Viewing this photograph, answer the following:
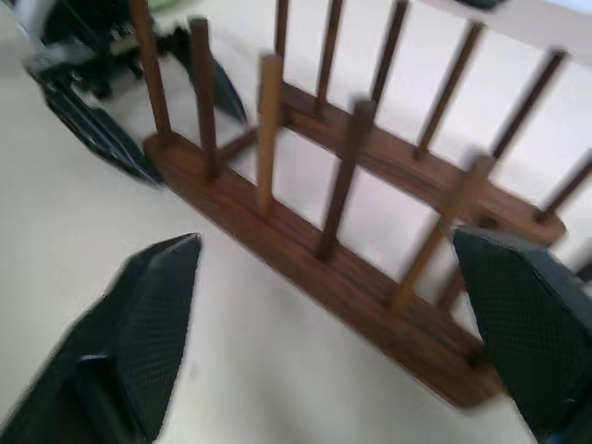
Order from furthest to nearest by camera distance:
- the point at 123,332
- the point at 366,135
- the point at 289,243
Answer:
the point at 289,243 → the point at 366,135 → the point at 123,332

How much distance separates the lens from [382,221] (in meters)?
0.206

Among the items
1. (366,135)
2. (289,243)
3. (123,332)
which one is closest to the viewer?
(123,332)

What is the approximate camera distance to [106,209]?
194mm

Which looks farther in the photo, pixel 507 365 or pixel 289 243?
pixel 289 243

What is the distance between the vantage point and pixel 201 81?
16.4cm

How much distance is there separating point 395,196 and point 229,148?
0.343ft

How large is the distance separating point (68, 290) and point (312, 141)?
167 mm

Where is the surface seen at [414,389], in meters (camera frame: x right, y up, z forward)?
(0.052, -0.071, 0.152)

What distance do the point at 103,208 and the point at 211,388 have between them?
11.2 centimetres

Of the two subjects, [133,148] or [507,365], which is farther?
[133,148]

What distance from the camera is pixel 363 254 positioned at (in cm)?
19.4

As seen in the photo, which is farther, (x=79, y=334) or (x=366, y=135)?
(x=366, y=135)

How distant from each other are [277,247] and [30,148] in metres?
0.165

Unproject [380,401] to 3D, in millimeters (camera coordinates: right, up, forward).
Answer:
(37, -74, 148)

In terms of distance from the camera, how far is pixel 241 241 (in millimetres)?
190

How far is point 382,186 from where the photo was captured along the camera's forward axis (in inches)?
8.90

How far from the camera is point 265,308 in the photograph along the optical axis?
0.170m

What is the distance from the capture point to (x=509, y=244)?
79 millimetres

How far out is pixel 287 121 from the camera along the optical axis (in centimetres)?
25.3

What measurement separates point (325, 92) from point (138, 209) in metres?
0.140

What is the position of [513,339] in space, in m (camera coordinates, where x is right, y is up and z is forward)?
(0.046, -0.025, 0.075)

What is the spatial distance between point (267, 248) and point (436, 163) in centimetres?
12.9
